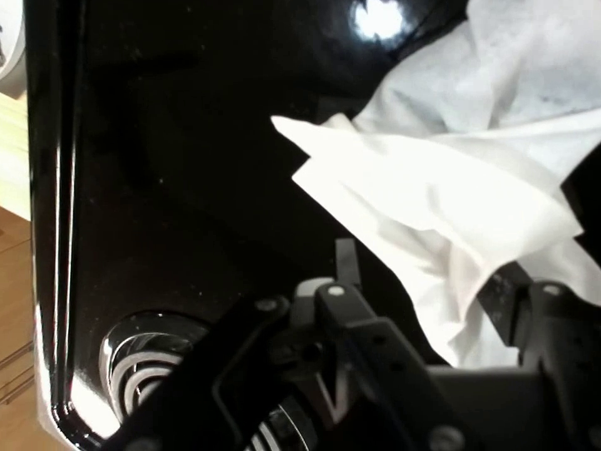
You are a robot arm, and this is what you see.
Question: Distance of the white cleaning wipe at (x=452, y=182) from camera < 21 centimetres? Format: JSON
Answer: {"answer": true}

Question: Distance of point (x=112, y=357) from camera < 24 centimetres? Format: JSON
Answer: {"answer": false}

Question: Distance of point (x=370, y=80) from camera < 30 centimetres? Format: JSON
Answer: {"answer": true}

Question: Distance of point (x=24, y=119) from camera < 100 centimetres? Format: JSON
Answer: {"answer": true}

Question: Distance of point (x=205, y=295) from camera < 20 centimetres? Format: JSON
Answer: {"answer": false}

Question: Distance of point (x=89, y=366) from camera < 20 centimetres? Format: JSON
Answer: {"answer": false}

